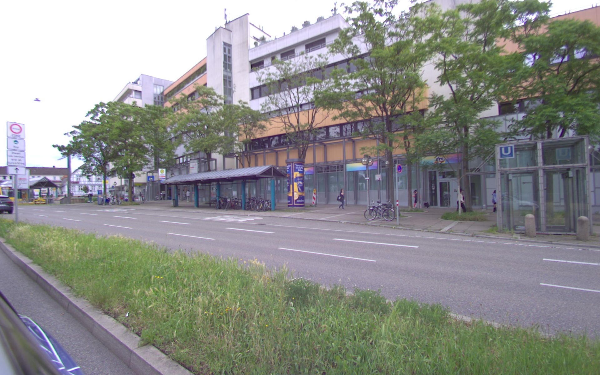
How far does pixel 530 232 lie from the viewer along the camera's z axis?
1132 centimetres

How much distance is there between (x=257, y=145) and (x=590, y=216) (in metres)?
33.4

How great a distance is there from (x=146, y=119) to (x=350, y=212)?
33.8 m

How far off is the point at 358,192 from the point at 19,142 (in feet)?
85.1

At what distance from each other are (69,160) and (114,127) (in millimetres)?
17913

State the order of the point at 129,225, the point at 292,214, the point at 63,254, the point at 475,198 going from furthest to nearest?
the point at 475,198, the point at 292,214, the point at 129,225, the point at 63,254

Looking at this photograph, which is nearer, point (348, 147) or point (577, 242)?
point (577, 242)

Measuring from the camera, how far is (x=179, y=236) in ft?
38.3

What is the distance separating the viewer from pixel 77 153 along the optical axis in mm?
41747

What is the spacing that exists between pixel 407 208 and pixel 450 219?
32.2ft

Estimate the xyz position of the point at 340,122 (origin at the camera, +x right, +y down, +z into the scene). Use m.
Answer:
(4.74, -6.52, 32.75)

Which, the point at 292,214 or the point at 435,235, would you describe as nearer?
the point at 435,235

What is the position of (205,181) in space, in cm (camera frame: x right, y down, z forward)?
(-825, -46, 2848)

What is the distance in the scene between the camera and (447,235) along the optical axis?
12.7 meters

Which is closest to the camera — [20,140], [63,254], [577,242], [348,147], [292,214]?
[63,254]

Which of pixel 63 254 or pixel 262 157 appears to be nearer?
pixel 63 254

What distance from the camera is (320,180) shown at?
34155 mm

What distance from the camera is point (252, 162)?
1571 inches

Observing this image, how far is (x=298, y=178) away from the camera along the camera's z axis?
25.2m

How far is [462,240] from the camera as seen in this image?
11.5 metres

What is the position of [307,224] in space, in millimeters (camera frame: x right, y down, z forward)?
(661, 2089, 17676)

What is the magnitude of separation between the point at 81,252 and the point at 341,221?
13943 millimetres

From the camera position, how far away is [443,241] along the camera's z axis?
1102 cm
